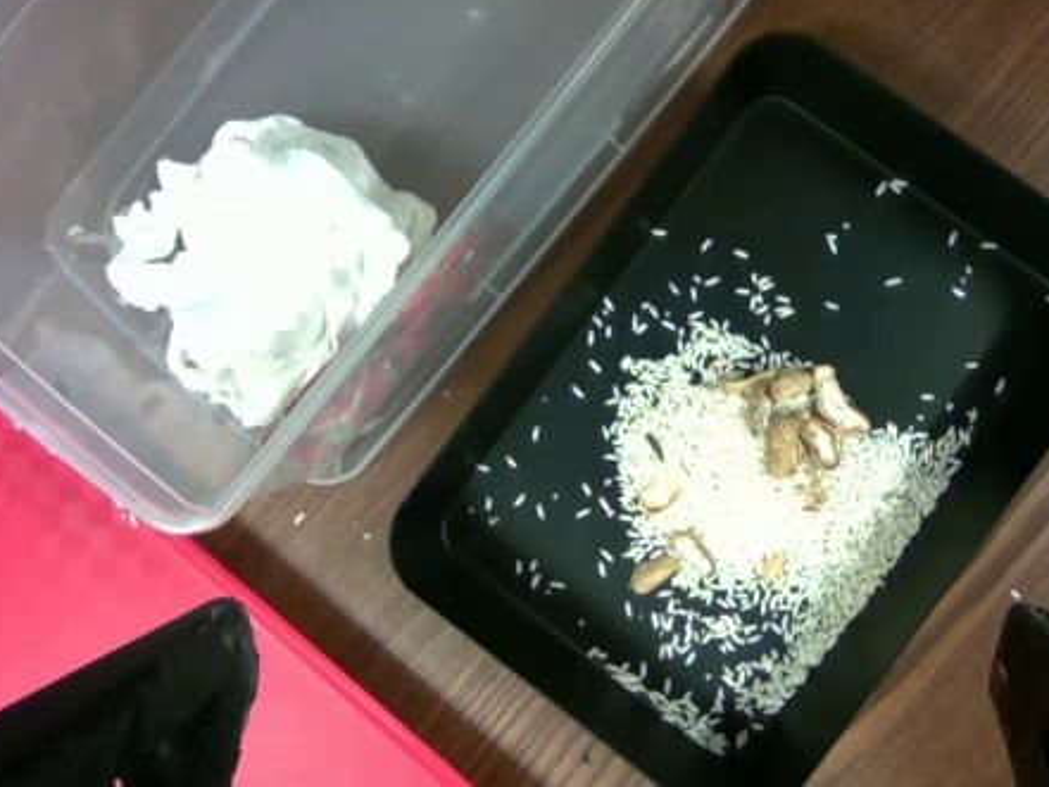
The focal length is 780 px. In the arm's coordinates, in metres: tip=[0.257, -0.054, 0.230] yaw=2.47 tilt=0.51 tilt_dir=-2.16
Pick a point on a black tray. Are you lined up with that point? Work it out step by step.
Black tray: at (802, 134)
Spot straight below the gripper: (650, 483)
Offset right in the image ≈ 0.066 m
Offset up in the image ≈ 0.152 m
Image right, in the arm's axes = (cos(yaw), sin(yaw)) = (cos(2.47), sin(2.47)) = (-0.783, 0.622)
Image up, in the arm's axes = (-sin(yaw), cos(yaw)) = (-0.622, -0.783)
Move = offset right × image right + offset up × image up = 0.066 × (-0.783, 0.622) + 0.152 × (-0.622, -0.783) = (-0.146, -0.078) m
Target = tip + move = (0.257, -0.054) + (-0.146, -0.078) = (0.111, -0.132) m
Distance to move = √((-0.146)² + (-0.078)²) = 0.166 m
Lined up (within 0.02 m)? 0.166 ≥ 0.02, so no
